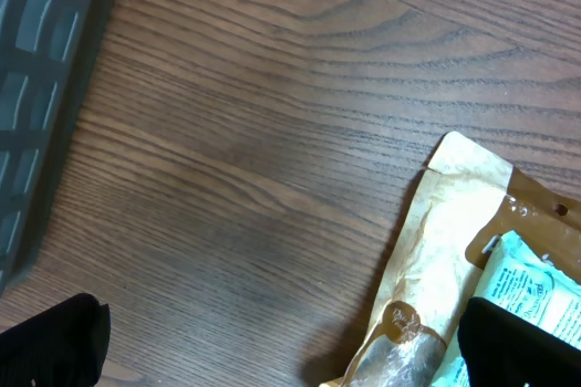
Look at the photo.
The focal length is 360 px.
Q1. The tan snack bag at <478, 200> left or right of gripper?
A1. Right.

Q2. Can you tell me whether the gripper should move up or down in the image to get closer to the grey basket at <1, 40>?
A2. Up.

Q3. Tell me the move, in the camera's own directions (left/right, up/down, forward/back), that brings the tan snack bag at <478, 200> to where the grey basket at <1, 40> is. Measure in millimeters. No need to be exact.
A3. 225 millimetres left, 66 millimetres up, 62 millimetres back.

